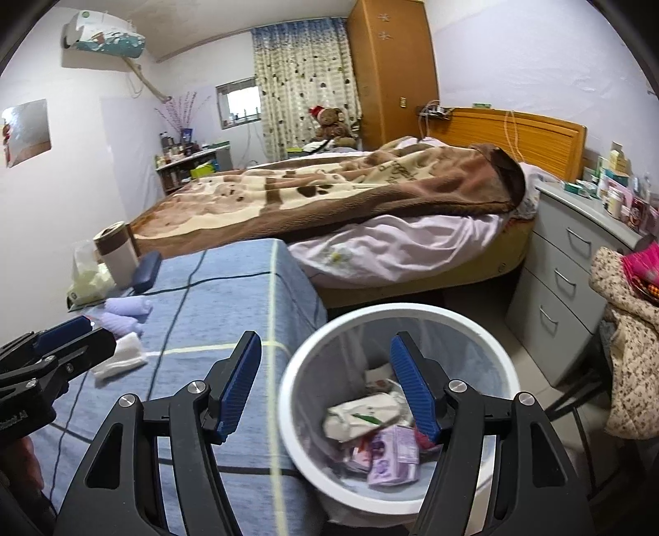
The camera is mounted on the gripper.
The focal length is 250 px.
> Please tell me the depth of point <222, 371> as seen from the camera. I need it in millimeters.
83 mm
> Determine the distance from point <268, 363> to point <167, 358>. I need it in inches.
5.7 in
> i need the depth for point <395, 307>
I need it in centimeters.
29.6 cm
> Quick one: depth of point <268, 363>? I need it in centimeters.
25.7 cm
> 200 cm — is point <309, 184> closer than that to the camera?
yes
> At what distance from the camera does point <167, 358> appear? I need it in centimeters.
26.9 cm
